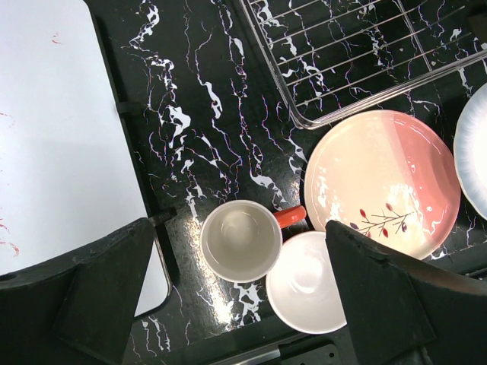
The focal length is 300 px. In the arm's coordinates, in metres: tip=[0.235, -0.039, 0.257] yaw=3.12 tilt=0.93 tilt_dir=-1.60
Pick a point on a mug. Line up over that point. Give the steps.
Mug: at (240, 239)
Spot straight below the gripper: (239, 213)
Error right in the image ≈ 0.001 m
Error up in the image ≈ -0.027 m
Image right, in the arm's axes = (cos(yaw), sin(yaw)) = (cos(3.12), sin(3.12)) = (-1.000, 0.022)
Image up, in the arm's axes = (-sin(yaw), cos(yaw)) = (-0.022, -1.000)
Move = error right * image right + error up * image up = 0.001 * (-1.000, 0.022) + (-0.027) * (-0.022, -1.000) = (0.000, 0.027) m
New position = tip + move = (0.235, -0.039) + (0.000, 0.027) = (0.235, -0.012) m
Distance to move = sqrt(0.000^2 + 0.027^2) = 0.027 m
Already lined up (within 0.02 m)? 0.027 >= 0.02, so no
